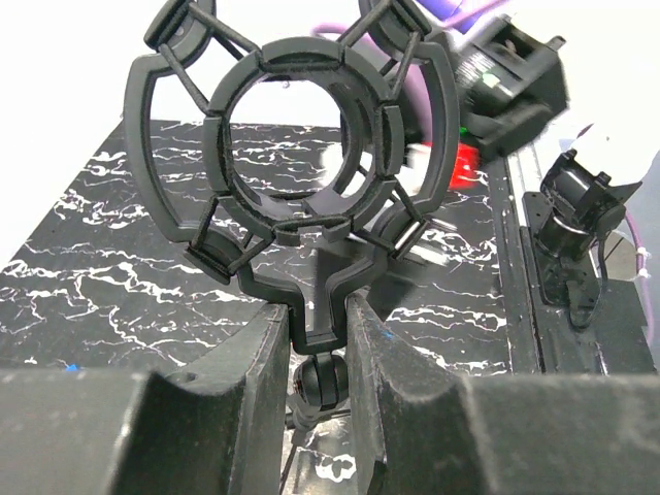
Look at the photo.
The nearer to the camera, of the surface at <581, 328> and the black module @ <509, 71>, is the black module @ <509, 71>.
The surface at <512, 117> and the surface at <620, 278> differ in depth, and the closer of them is the surface at <512, 117>.
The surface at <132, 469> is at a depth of 3cm.
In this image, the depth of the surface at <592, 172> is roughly 43cm.
